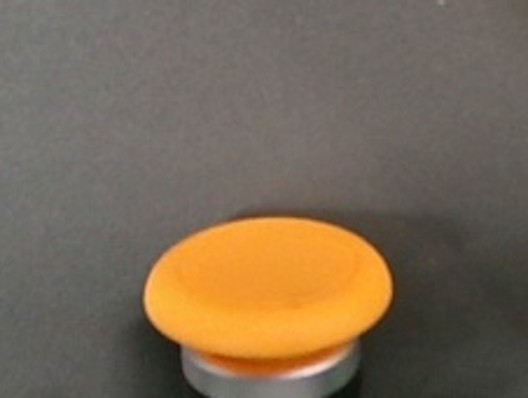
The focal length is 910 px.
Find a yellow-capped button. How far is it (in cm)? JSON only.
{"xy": [255, 289], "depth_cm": 14.0}
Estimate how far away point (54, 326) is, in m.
0.169
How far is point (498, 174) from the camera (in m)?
0.160
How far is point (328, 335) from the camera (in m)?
0.135
